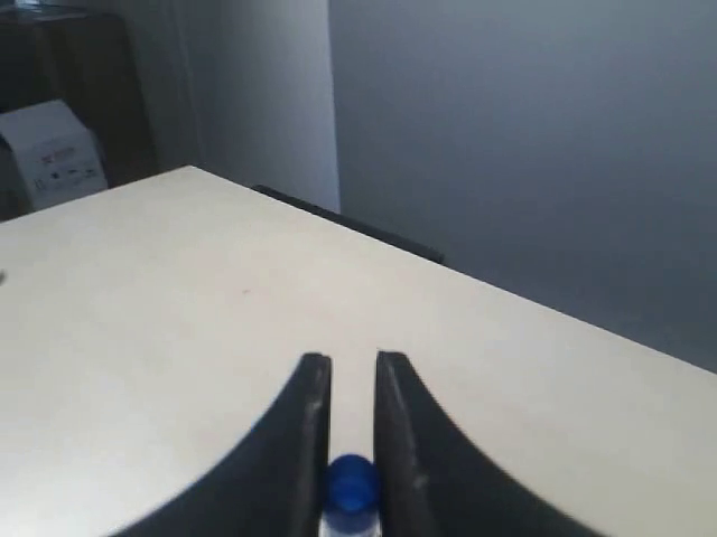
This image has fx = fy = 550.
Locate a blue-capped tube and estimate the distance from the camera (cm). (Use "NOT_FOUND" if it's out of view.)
(351,483), 10.2 cm
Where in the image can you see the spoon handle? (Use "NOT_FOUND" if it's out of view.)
NOT_FOUND
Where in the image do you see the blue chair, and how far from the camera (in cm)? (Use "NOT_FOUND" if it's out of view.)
NOT_FOUND
